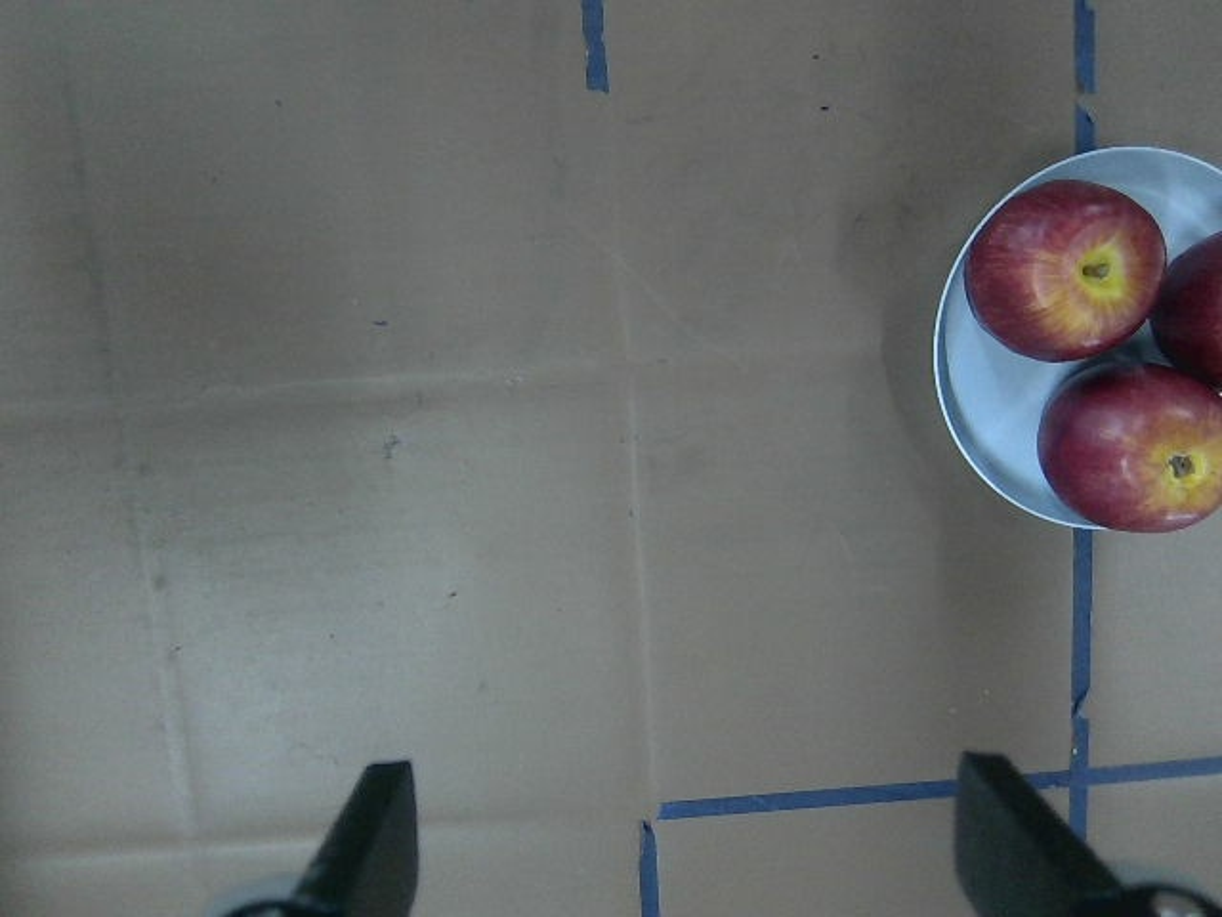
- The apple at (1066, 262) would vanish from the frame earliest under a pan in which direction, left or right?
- Left.
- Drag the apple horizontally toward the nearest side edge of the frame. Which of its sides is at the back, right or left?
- Left.
